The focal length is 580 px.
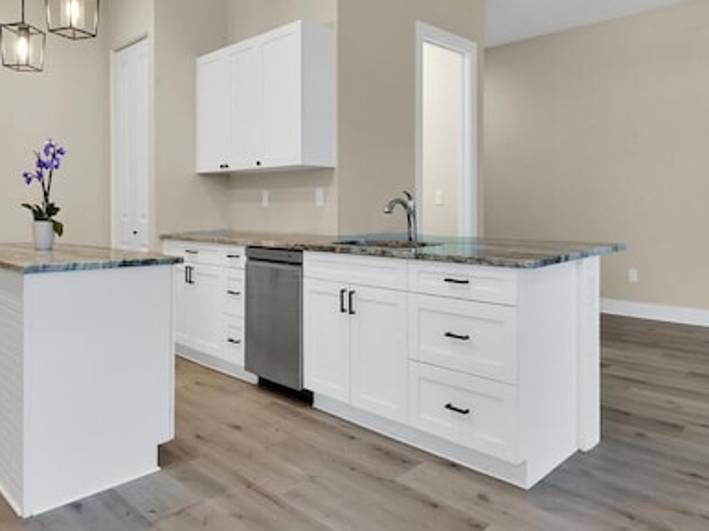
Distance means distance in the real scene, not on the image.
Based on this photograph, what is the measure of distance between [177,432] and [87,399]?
2.34 ft

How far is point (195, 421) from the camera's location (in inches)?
116

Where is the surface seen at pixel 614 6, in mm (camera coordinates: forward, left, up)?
(4919, -2350, 2340)

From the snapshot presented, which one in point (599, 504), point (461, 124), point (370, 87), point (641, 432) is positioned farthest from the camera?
point (461, 124)

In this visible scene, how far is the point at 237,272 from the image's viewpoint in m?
3.54

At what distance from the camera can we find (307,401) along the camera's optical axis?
3.21 metres

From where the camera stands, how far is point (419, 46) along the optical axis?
412 cm

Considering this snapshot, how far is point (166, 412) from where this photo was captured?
245cm

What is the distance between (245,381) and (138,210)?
1729 millimetres

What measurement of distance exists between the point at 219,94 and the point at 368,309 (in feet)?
7.38

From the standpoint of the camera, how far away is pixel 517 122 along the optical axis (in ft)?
19.9

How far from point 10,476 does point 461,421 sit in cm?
169

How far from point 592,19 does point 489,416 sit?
179 inches

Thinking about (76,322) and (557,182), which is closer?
(76,322)

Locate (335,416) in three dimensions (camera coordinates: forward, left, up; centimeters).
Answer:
(300, 9, -75)

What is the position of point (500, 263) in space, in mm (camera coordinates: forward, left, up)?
(2131, -545, 13)

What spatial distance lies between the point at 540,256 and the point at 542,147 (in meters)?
4.11

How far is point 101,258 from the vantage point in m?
2.25

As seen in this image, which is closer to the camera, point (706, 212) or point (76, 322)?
point (76, 322)

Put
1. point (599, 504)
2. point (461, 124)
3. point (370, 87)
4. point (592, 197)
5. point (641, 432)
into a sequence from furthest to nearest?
point (592, 197) → point (461, 124) → point (370, 87) → point (641, 432) → point (599, 504)

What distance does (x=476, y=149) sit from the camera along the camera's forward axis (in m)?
4.68

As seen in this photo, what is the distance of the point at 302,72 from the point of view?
3.43 meters
